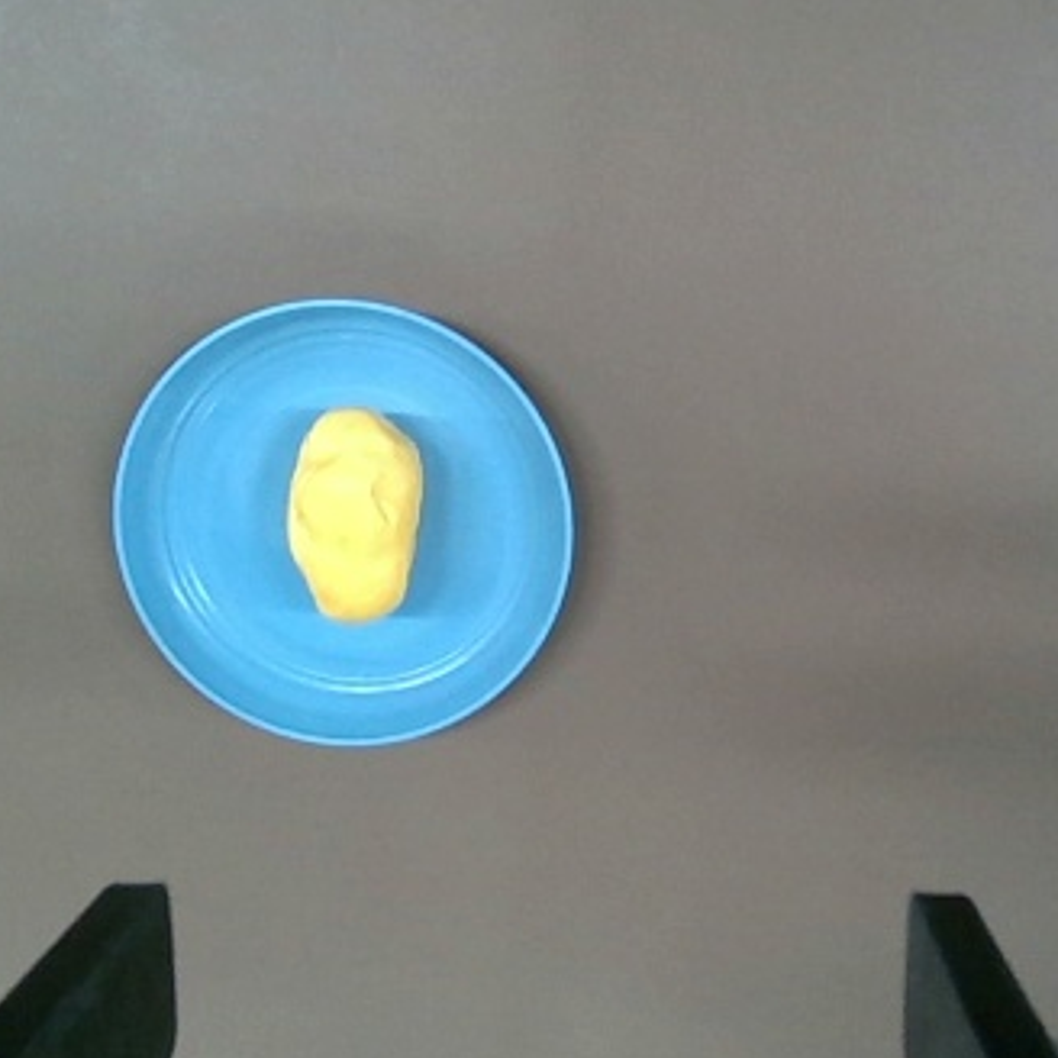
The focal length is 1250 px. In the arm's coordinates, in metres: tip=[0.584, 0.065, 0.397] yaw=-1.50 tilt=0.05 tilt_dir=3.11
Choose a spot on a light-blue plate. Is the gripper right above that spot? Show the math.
Light-blue plate: at (220, 595)
Where the gripper would land: (604, 453)
Gap right in the picture ≈ -0.172 m
Gap up in the picture ≈ -0.059 m
Picture right, in the arm's axes = (cos(yaw), sin(yaw)) = (cos(-1.50), sin(-1.50)) = (0.071, -0.997)
Picture up, in the arm's axes = (-sin(yaw), cos(yaw)) = (0.997, 0.071)
Move = gap right × picture right + gap up × picture up = -0.172 × (0.071, -0.997) + (-0.059) × (0.997, 0.071) = (-0.071, 0.167) m
Goal = tip + move = (0.584, 0.065) + (-0.071, 0.167) = (0.513, 0.232) m
Distance to move = √((-0.071)² + 0.167²) = 0.181 m
Lined up (within 0.02 m)? 0.181 ≥ 0.02, so no
